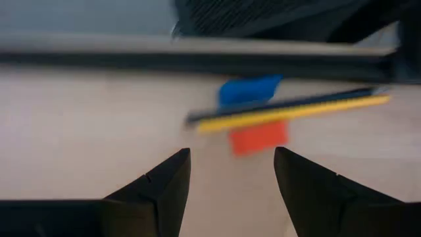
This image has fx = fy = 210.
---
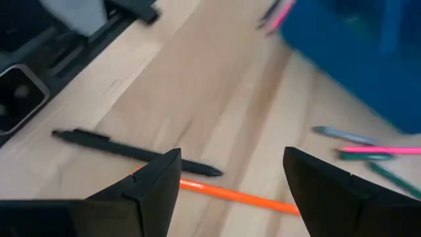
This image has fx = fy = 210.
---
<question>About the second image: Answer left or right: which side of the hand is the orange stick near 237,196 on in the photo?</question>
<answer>right</answer>
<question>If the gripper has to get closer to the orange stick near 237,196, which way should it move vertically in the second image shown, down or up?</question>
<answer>down</answer>
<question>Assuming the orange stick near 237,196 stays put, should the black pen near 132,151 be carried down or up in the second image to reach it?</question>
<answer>down</answer>
